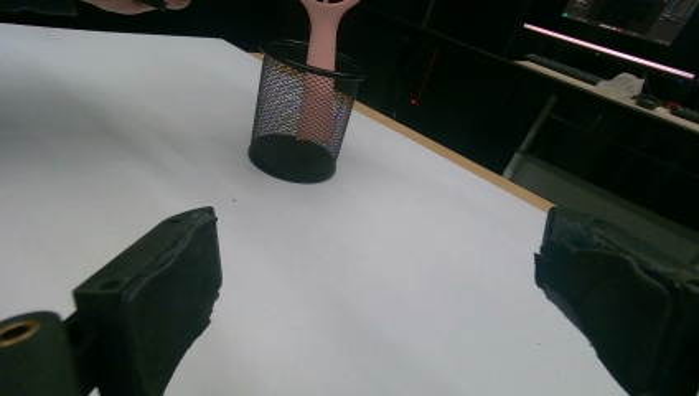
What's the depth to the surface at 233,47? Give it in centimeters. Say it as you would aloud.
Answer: Sixty-three centimetres.
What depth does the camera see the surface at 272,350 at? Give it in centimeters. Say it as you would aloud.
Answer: Seventeen centimetres.
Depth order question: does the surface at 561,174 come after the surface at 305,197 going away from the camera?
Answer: Yes.
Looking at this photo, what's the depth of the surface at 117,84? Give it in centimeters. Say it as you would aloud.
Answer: Thirty-seven centimetres.
